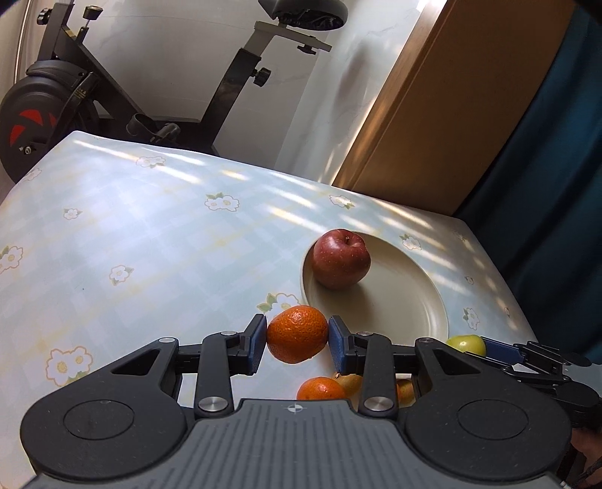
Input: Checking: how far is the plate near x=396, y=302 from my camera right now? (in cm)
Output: I'd estimate 33.4 centimeters.
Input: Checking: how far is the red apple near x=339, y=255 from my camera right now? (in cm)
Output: I'd estimate 27.1 centimeters.
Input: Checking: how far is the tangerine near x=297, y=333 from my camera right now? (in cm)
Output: I'd estimate 14.5 centimeters.
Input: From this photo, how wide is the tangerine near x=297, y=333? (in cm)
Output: It measures about 3.6 centimeters.
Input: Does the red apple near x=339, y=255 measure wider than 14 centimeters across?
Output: nope
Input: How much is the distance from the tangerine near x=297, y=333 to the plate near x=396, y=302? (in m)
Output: Approximately 0.227 meters.
